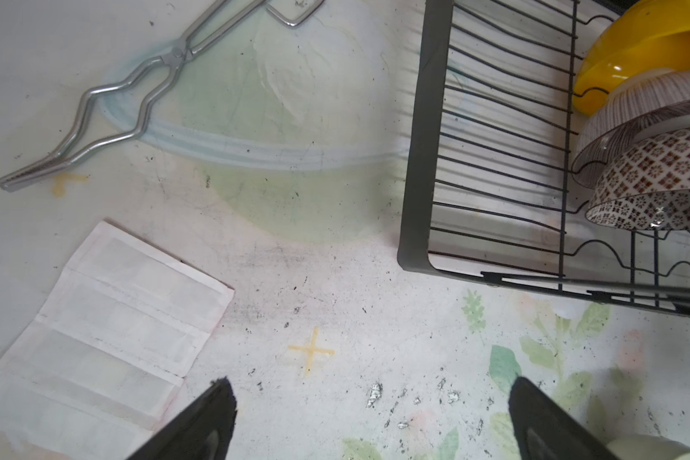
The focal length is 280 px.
(1) With the pink-striped bowl at [660, 108] as the goal, is the required motion of the white paper packet at [100, 334] to the left or to the right in the image?
Solution: right
(2) In comparison with the patterned bowl at [676, 181], is the white paper packet at [100, 334] positioned left or right in the photo?
Solution: left
(3) can you tell me if the pink-striped bowl at [660, 108] is down or up from the white paper packet at [100, 334] in the picture?
Solution: up
(4) In this photo, which way must the pink-striped bowl at [660, 108] travel vertically to reach the patterned bowl at [676, 181]: up or down?
Solution: down
